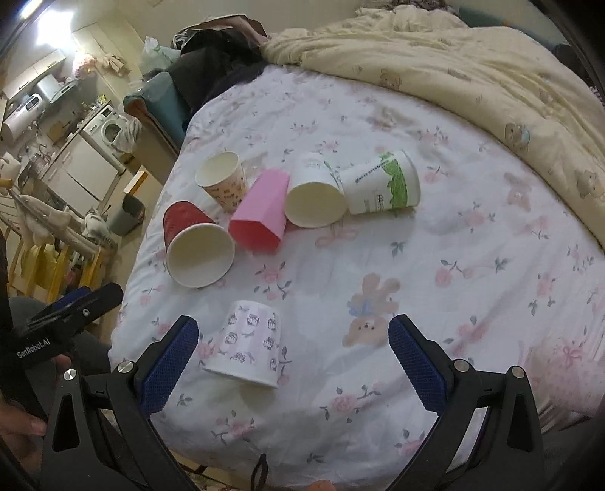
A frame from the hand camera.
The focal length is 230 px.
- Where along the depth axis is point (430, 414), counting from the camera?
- 13 centimetres
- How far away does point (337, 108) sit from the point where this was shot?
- 40 centimetres
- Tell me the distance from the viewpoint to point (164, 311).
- 27 centimetres
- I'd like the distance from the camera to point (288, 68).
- 62 centimetres
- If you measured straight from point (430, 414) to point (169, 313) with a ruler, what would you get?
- 31 centimetres
